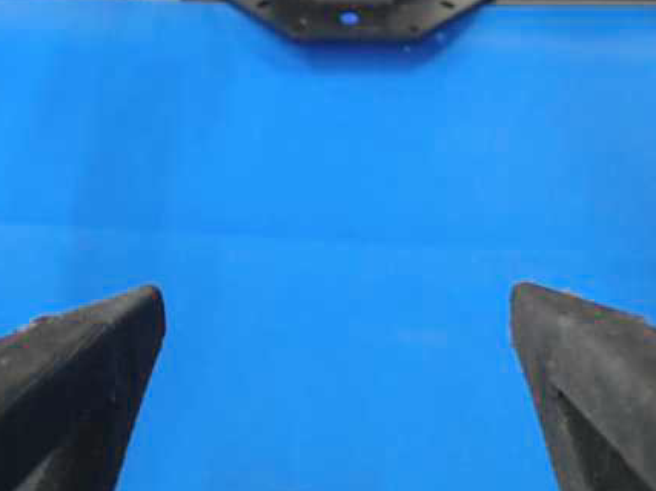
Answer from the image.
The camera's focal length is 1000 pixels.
[INFO] distance between the surface at column 455, row 137 and the surface at column 487, row 296 (metres): 0.123
[INFO] 3D dist the surface at column 440, row 396 to the surface at column 272, row 121 (metres): 0.219
[INFO] the surface at column 352, row 462 z distance from camera (metres): 0.456
[INFO] the surface at column 272, row 121 camera depth (metres): 0.615
[INFO] the surface at column 487, row 296 distance from viewpoint (metres): 0.523
[INFO] the surface at column 111, row 71 z distance from camera (metres): 0.646
